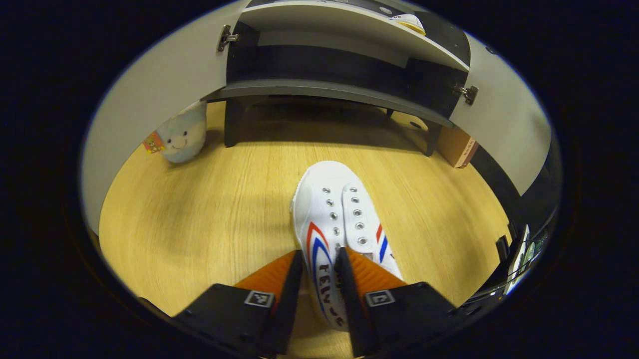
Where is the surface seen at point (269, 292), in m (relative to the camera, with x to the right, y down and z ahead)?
(-0.029, 0.073, 0.068)

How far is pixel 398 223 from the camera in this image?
21.1 centimetres

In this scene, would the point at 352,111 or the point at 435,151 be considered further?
the point at 352,111

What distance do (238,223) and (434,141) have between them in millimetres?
474

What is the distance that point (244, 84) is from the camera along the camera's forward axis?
0.194 metres

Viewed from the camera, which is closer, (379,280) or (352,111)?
(379,280)

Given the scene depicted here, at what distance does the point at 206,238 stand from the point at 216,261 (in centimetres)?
3.7

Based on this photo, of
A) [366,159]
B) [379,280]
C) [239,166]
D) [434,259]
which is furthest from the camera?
[366,159]

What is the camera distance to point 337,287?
0.109 meters

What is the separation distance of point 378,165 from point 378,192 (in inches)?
2.94

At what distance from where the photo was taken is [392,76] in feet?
1.271

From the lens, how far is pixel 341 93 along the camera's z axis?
0.213m

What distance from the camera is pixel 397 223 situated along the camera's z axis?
0.211 meters

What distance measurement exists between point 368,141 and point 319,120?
143 millimetres

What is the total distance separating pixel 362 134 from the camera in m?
0.374

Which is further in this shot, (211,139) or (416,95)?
(416,95)

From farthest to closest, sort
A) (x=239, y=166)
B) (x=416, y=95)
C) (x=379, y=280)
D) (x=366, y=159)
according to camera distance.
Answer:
(x=416, y=95), (x=366, y=159), (x=239, y=166), (x=379, y=280)

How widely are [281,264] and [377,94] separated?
32.0cm

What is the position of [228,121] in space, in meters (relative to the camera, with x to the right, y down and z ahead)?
(-0.165, -0.124, 0.236)

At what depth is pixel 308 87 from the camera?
0.201m

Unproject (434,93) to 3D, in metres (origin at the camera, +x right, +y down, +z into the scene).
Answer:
(0.325, -0.284, 0.295)

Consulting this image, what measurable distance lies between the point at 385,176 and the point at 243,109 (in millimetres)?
291

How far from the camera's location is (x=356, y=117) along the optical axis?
449mm
